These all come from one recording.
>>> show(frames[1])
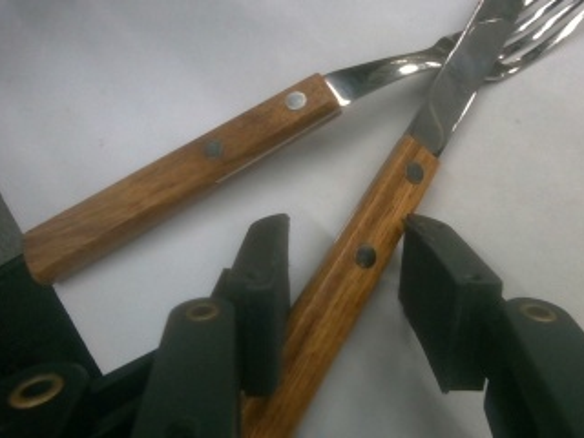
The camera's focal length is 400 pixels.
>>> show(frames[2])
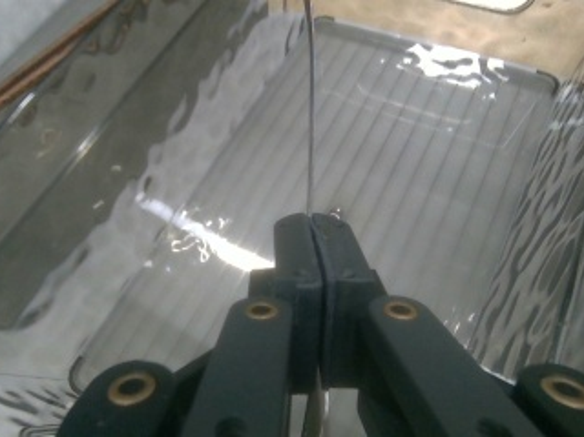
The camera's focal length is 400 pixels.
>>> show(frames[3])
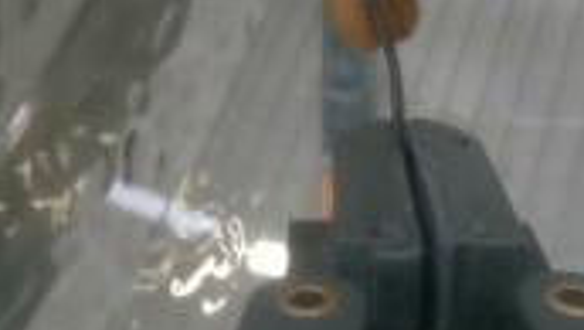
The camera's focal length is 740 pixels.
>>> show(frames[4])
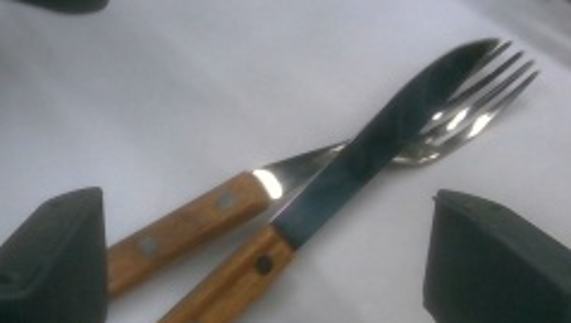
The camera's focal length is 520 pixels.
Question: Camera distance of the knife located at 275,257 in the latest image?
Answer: 15.0 cm

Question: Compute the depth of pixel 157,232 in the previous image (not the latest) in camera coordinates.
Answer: 22.3 cm

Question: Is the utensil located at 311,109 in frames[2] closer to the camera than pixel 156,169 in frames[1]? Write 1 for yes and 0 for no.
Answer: 0

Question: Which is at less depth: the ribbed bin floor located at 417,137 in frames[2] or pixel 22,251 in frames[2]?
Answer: Pixel 22,251 in frames[2]

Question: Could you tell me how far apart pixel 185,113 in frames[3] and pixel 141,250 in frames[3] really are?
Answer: 4.1 cm

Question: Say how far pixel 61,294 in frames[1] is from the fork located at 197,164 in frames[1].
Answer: 5.6 cm

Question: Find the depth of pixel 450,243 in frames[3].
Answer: 7.5 cm

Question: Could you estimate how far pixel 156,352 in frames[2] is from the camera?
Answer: 17.6 cm

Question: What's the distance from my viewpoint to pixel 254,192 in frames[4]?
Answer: 15.4 cm

